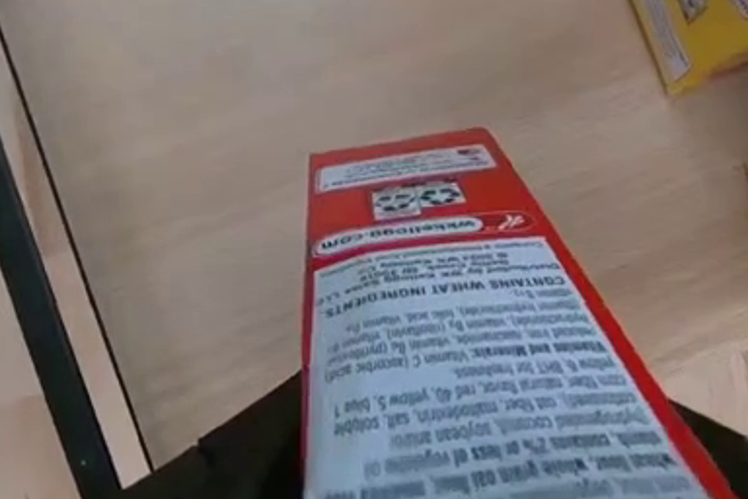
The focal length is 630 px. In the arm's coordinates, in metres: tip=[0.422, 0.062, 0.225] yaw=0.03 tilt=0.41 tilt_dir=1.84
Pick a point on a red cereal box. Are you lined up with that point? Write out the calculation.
Red cereal box: at (484, 357)
Spot straight below the gripper: (461, 386)
Gap right in the picture ≈ 0.003 m
Gap up in the picture ≈ 0.008 m
Picture right, in the arm's axes = (cos(yaw), sin(yaw)) = (cos(0.03), sin(0.03)) = (1.000, 0.030)
Picture up, in the arm's axes = (-sin(yaw), cos(yaw)) = (-0.030, 1.000)
Move = gap right × picture right + gap up × picture up = 0.003 × (1.000, 0.030) + 0.008 × (-0.030, 1.000) = (0.003, 0.008) m
New position = tip + move = (0.422, 0.062) + (0.003, 0.008) = (0.425, 0.070) m
Length of the move = √(0.003² + 0.008²) = 0.009 m
Lined up (within 0.02 m)? 0.009 < 0.02, so yes
